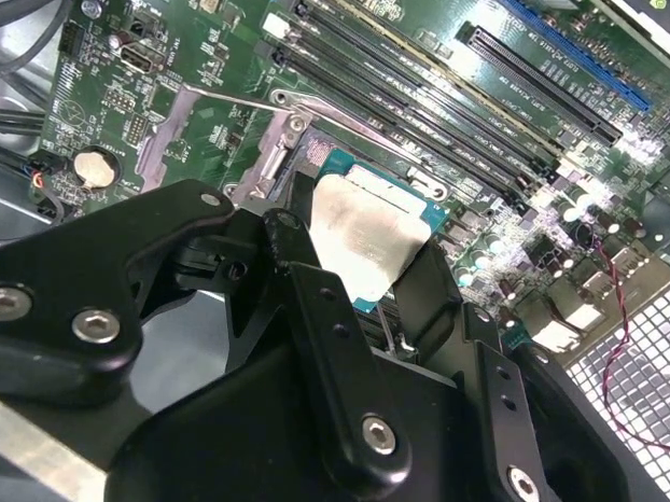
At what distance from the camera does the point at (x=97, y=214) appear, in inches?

approximately 3.2in

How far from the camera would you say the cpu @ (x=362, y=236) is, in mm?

approximately 147mm

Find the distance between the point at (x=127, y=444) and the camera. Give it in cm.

approximately 5.6cm

